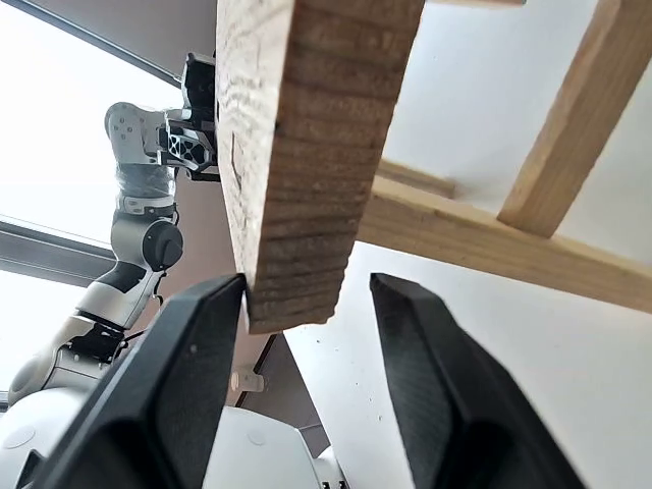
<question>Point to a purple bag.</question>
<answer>I'd need a view that shows the purple bag, and this one doesn't.</answer>
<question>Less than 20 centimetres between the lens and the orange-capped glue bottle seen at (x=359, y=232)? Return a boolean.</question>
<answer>This image doesn't seem to have an orange-capped glue bottle in it.</answer>
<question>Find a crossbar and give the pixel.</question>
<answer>(x=490, y=238)</answer>
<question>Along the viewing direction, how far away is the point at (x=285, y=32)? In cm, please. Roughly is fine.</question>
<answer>It's about 6 centimetres away.</answer>
